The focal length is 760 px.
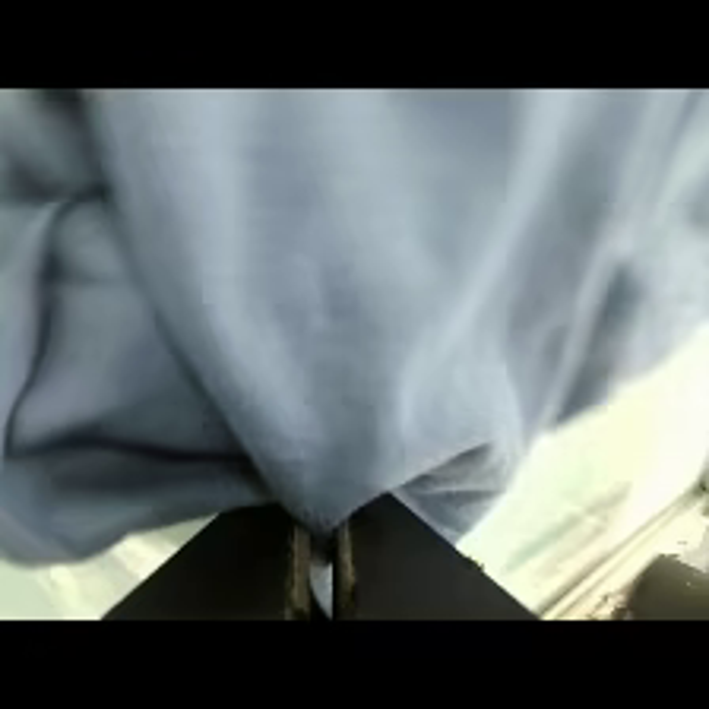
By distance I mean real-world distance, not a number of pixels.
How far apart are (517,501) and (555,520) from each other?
6.4 cm

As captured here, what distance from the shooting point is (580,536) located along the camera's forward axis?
0.458 m

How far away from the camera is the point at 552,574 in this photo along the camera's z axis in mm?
441

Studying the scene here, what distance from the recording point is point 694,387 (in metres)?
0.539

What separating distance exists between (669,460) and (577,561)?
13.8cm

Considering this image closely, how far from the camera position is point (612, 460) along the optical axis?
0.452m

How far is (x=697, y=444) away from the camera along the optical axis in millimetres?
607

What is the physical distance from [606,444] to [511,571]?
0.328ft

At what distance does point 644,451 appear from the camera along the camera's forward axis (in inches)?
19.53

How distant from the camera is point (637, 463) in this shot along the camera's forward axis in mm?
495

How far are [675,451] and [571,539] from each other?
16.2cm

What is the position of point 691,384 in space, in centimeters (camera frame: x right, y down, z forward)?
(25.1, 1.2, 52.7)

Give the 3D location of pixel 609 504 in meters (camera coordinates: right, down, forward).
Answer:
(0.176, 0.087, 0.479)

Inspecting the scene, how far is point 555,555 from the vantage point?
0.434m

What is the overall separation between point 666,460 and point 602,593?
11.4cm

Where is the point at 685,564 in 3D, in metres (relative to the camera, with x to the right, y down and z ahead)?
(0.259, 0.145, 0.554)

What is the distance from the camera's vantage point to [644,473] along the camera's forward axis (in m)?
0.515
